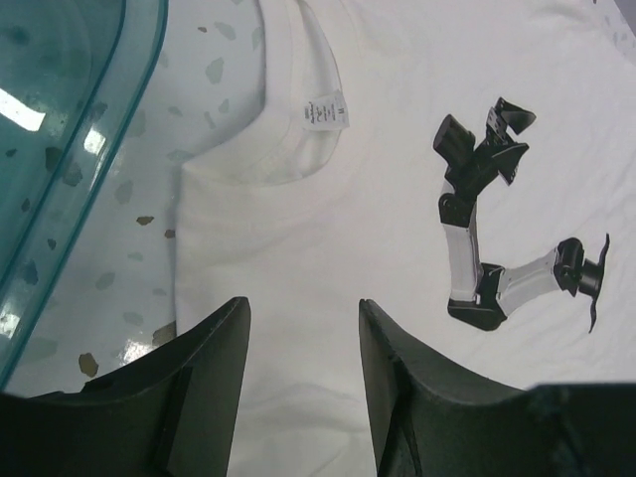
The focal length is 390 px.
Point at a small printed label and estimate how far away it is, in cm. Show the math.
Location: (325, 111)
Edges: (322, 96), (328, 130)
Apparent size = sqrt((328 - 322)^2 + (130 - 96)^2) = 35 px
Physical size ≈ 2.3 cm
Distance = focal length * physical size / apparent size = 390 * 2.3 / 35 = 25.6 cm
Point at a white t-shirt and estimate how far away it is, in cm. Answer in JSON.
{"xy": [303, 223], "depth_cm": 26.3}
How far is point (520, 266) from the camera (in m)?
0.38
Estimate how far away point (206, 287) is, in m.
0.23
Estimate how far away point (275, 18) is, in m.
0.24
